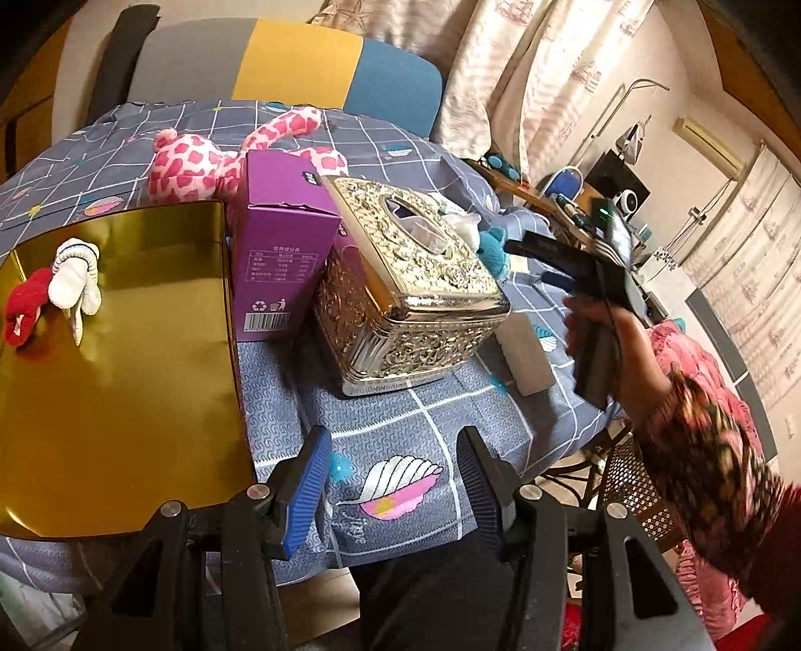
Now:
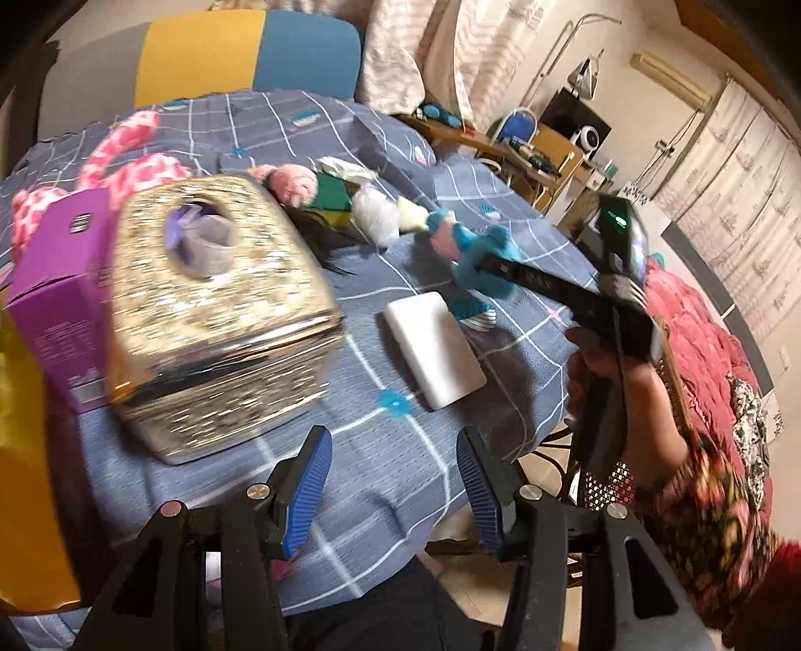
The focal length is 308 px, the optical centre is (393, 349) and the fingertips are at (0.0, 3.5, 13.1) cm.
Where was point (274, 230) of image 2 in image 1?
[461, 241]
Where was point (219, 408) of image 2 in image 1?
[431, 345]
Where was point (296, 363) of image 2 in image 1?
[483, 326]
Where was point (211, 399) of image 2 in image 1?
[437, 334]
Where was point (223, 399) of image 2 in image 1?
[440, 337]
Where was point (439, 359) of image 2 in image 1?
[528, 360]
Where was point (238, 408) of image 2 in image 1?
[439, 349]
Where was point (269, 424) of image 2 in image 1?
[420, 378]
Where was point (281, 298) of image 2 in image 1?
[485, 283]
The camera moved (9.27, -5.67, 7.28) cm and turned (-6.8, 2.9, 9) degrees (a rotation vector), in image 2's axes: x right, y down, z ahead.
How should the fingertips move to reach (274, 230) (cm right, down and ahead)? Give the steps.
In image 1: (461, 241)
Lens distortion: too large to triangulate
Estimated depth: about 15.2 cm
Right of the camera: about -6.6 cm
Down from the camera: about -6.6 cm
From the fingertips = (right, down, depth) - fingertips = (-6.6, -6.6, 15.2) - (0.0, 3.5, 13.1) = (-6.6, -10.1, 2.1) cm
Between the fingers? no
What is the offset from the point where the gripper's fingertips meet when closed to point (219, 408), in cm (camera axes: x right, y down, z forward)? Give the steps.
In image 1: (431, 345)
Lens distortion: too large to triangulate
Estimated depth: about 12.6 cm
Right of the camera: about -8.1 cm
Down from the camera: about 2.8 cm
From the fingertips = (right, down, depth) - fingertips = (-8.1, 2.8, 12.6) - (0.0, 3.5, 13.1) = (-8.1, -0.7, -0.5) cm
Between the fingers? no
